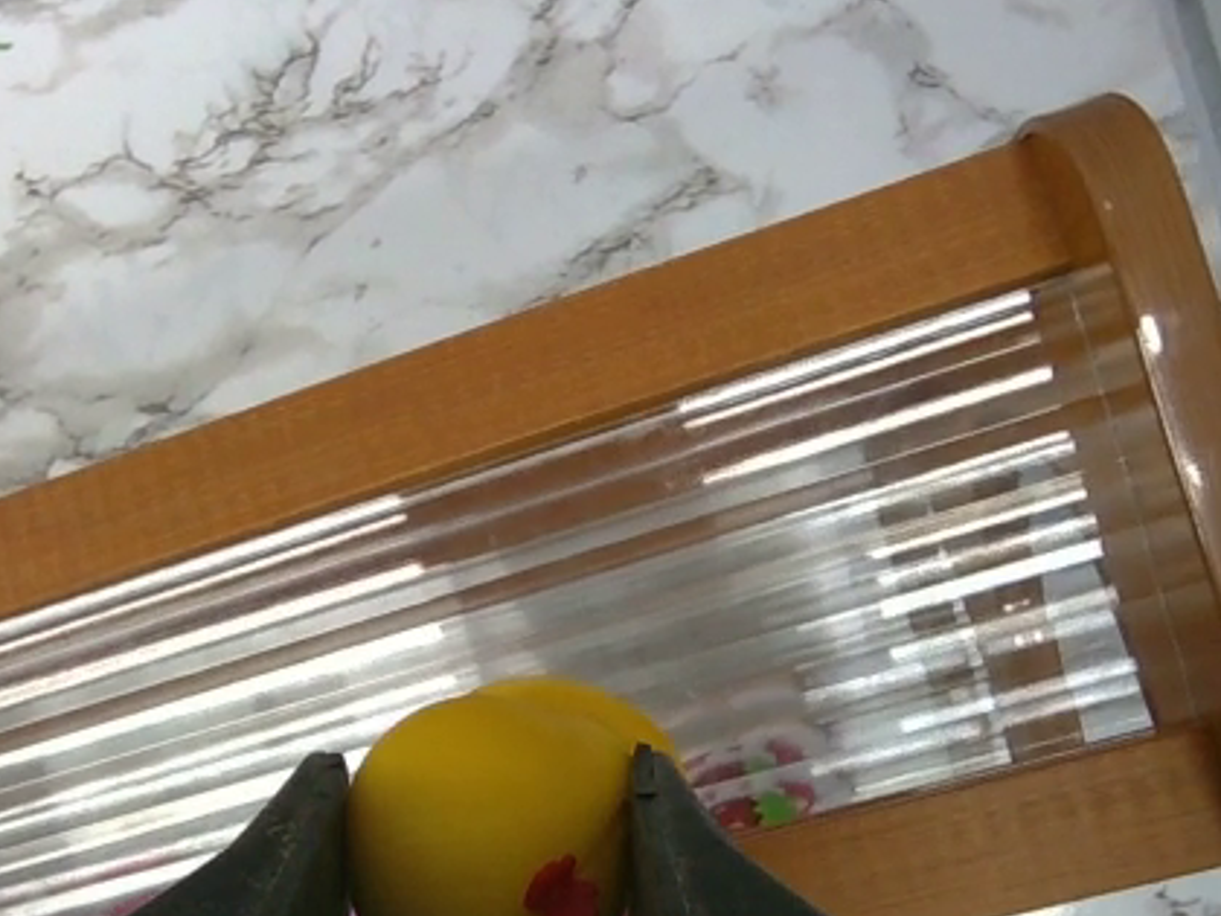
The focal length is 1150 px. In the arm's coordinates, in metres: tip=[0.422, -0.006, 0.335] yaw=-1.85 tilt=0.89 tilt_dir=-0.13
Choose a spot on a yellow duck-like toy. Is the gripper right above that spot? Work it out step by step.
Yellow duck-like toy: at (486, 804)
Going straight down, the gripper lands at: (496, 773)
Gap right in the image ~ 0.004 m
Gap up in the image ~ -0.001 m
Image right, in the arm's axes = (cos(yaw), sin(yaw)) = (cos(-1.85), sin(-1.85)) = (-0.276, -0.961)
Image up, in the arm's axes = (-sin(yaw), cos(yaw)) = (0.961, -0.276)
Move = gap right * image right + gap up * image up = 0.004 * (-0.276, -0.961) + (-0.001) * (0.961, -0.276) = (-0.002, -0.004) m
Goal = tip + move = (0.422, -0.006) + (-0.002, -0.004) = (0.420, -0.010) m
Distance to move = sqrt((-0.002)**2 + (-0.004)**2) = 0.004 m
Lined up (within 0.02 m)? 0.004 < 0.02, so yes
